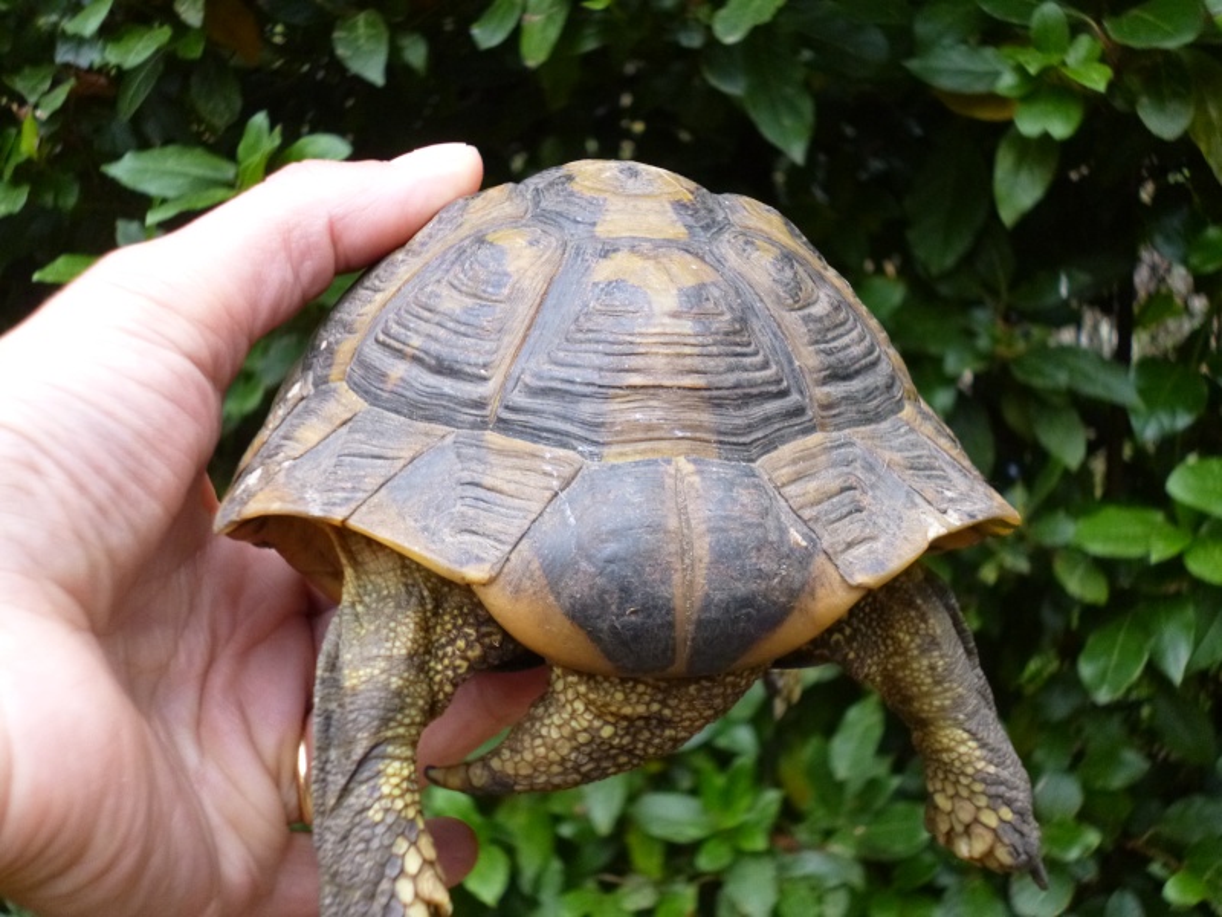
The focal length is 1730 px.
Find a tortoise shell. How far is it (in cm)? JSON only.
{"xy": [614, 424], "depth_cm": 26.3}
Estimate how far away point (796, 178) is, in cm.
37.3
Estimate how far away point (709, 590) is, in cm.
25.4
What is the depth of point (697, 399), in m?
0.267
